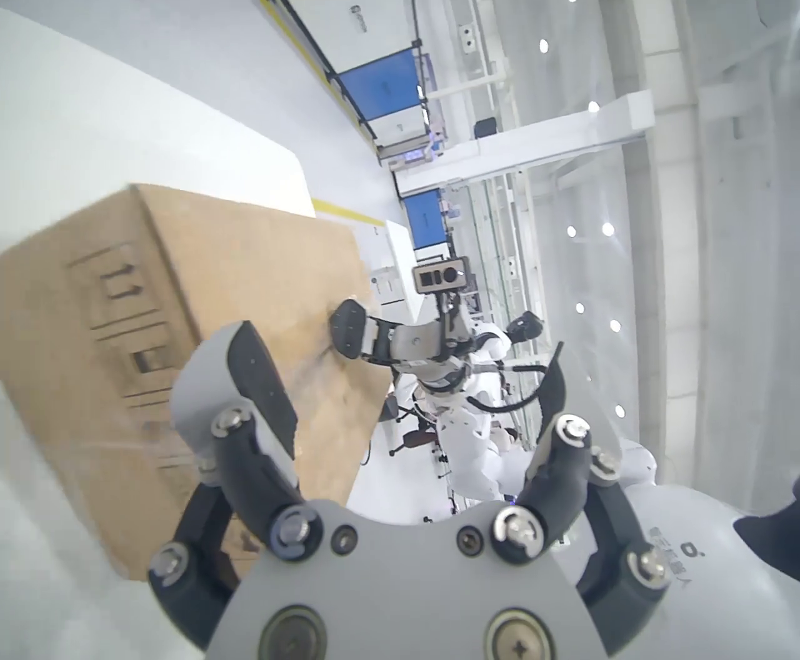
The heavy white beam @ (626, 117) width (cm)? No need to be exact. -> 60
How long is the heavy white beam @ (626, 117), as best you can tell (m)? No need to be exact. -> 3.87
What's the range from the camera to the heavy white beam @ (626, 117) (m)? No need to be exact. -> 3.50
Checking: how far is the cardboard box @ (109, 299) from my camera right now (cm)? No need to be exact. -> 13
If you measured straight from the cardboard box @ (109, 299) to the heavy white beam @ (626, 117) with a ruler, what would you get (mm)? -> 5152
